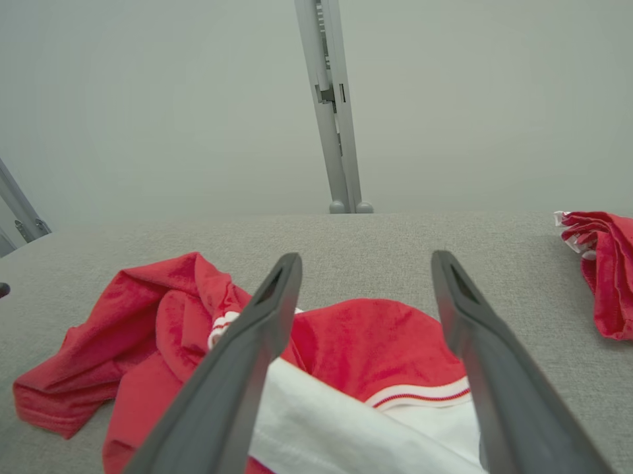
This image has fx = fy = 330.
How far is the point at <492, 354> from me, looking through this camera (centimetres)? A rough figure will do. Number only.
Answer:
7
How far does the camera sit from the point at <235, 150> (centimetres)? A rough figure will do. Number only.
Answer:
81
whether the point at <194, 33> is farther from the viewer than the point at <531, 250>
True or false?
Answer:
true
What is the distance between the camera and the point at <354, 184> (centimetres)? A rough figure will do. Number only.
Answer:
76
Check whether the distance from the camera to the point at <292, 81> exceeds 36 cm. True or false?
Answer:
true
